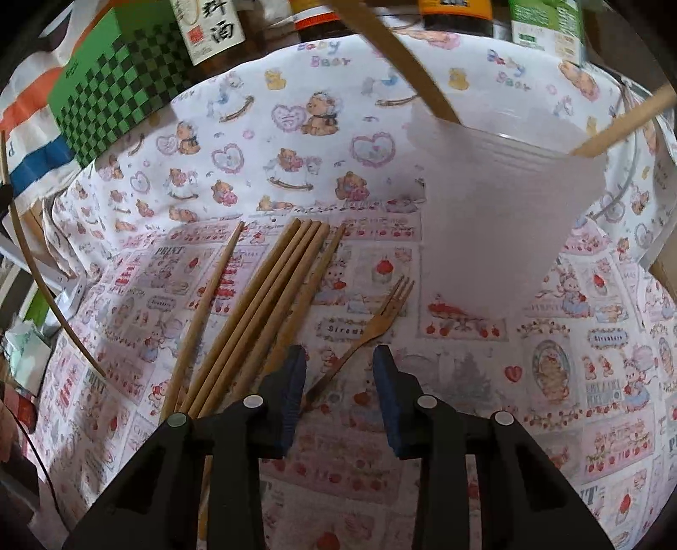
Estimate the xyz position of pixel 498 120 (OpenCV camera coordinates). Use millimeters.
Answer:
(122, -125, 140)

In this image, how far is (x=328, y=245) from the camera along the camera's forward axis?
19.5 centimetres

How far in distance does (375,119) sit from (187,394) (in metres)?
0.23

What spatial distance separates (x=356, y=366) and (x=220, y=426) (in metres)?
0.08

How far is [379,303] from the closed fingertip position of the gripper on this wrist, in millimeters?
43

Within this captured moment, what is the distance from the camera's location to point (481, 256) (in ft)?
0.33

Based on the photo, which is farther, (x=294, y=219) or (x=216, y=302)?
(x=294, y=219)

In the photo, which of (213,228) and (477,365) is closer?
(477,365)

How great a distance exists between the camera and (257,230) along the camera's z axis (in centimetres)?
22.9

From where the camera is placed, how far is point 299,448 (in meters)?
0.11

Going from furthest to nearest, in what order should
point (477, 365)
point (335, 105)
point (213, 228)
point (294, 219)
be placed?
point (213, 228) > point (294, 219) > point (335, 105) > point (477, 365)

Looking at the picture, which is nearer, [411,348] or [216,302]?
[411,348]

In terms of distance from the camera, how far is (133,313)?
0.19 m

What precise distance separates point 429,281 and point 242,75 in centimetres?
20.6

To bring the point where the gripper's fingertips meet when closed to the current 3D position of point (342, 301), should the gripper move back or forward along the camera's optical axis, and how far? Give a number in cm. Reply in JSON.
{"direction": "forward", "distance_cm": 3.1}

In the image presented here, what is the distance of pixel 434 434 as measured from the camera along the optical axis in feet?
0.20

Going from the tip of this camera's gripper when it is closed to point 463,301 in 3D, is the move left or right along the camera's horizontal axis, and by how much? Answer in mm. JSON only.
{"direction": "right", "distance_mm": 70}

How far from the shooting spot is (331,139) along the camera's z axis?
0.603 feet

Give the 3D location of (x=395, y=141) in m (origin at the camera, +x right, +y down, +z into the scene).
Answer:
(0.044, -0.112, 0.178)

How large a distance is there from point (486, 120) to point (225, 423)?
0.23 meters

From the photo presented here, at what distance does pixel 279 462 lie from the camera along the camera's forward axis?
0.10 meters

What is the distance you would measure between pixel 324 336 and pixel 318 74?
0.18m

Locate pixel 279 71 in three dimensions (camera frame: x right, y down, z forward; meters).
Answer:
(-0.043, -0.156, 0.138)

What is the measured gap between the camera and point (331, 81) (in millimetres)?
144

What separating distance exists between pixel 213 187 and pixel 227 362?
0.611 ft

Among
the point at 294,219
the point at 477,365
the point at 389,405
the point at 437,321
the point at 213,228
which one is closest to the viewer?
the point at 389,405

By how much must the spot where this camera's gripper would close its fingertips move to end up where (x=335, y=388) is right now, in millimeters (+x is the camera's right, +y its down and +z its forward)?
(-3, 16, -4)
